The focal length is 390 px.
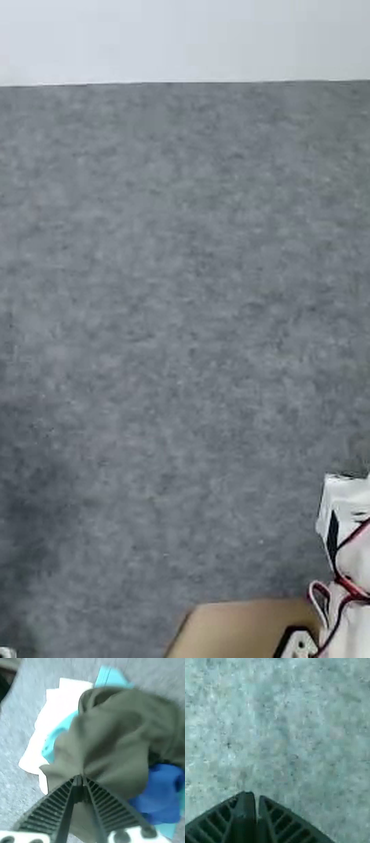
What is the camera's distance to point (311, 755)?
0.139m

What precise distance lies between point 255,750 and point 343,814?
0.124 ft

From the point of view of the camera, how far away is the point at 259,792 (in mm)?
139

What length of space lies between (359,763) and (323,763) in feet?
0.041

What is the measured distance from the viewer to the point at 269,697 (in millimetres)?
141

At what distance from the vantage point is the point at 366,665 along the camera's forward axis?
140 millimetres

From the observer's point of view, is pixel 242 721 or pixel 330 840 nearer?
pixel 330 840

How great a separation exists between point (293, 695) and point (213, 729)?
31 mm

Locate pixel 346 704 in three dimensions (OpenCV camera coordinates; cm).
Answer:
(2.5, -1.6, 14.0)

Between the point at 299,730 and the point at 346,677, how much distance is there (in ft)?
0.083

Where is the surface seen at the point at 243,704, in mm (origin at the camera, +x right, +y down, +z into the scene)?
(-12, -17, 141)

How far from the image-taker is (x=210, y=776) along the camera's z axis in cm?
14.0

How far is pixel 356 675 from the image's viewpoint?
14.0 centimetres

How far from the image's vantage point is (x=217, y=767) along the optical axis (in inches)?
5.52

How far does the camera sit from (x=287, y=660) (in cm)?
14.1

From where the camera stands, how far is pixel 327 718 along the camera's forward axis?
5.49 inches

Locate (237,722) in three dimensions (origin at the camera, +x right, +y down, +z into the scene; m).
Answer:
(-0.014, -0.010, 0.141)

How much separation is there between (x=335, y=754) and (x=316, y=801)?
0.058 ft

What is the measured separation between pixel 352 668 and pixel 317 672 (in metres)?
0.012
